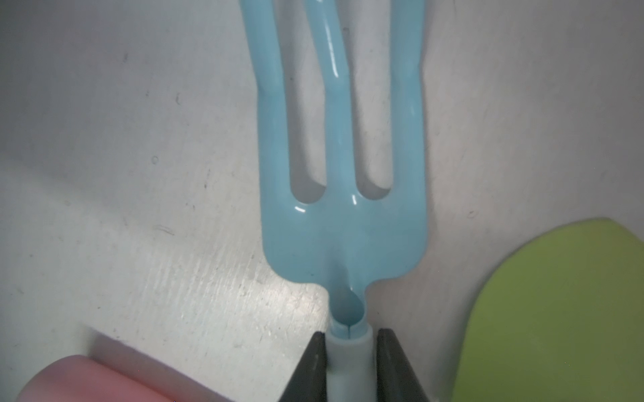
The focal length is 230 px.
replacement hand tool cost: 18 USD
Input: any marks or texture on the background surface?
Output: Yes, it has small scuffs, scratches and dark specks.
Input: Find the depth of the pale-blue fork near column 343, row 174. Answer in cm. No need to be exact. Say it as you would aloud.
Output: nine centimetres
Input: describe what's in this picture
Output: A light-blue three-pronged garden fork is held at its neck by dark gripper fingers over a scuffed pale grey surface, with a pink object at lower left and a flat green one at lower right.
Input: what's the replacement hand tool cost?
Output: The replacement hand tool costs 18 USD.
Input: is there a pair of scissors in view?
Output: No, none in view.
